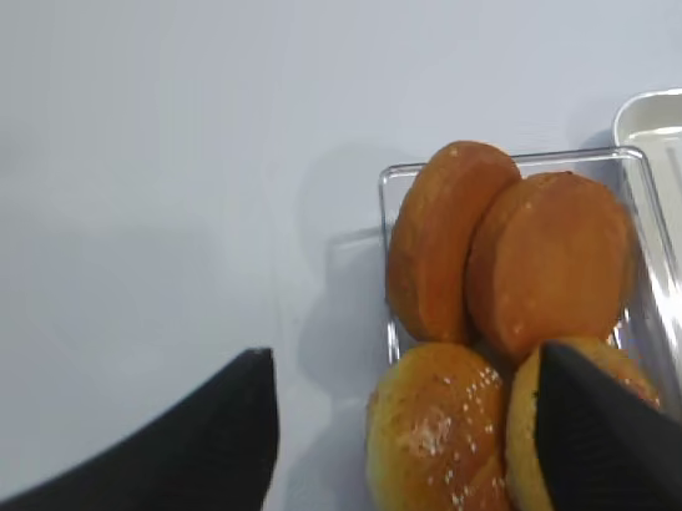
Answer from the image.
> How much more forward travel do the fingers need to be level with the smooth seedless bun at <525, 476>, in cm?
8.6 cm.
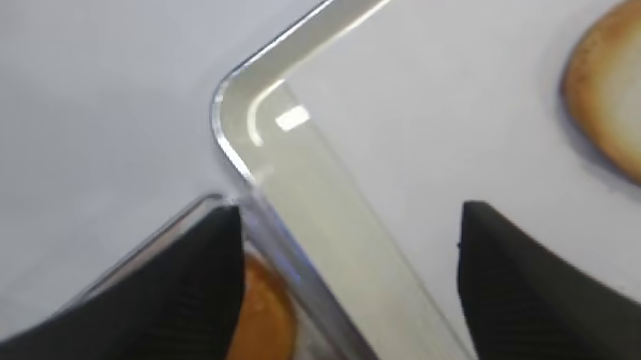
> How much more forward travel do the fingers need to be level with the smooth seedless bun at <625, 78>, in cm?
14.4 cm.
